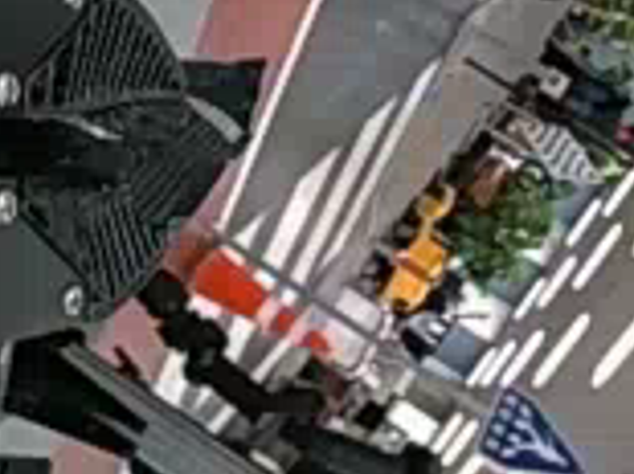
[request] Can you tell how far the spot at pixel [353, 459] is from the camera?
(a) 1.11 m
(b) 1.92 m
(c) 0.64 m
[reply] (b) 1.92 m
[request] Looking at this photo, is the spot at pixel [562, 214] or the spot at pixel [619, 10] farther from where the picture was taken?
(a) the spot at pixel [562, 214]
(b) the spot at pixel [619, 10]
[reply] (a) the spot at pixel [562, 214]
[request] Tell which is farther away: the spot at pixel [464, 6] or the spot at pixel [472, 230].
(a) the spot at pixel [464, 6]
(b) the spot at pixel [472, 230]
[reply] (b) the spot at pixel [472, 230]
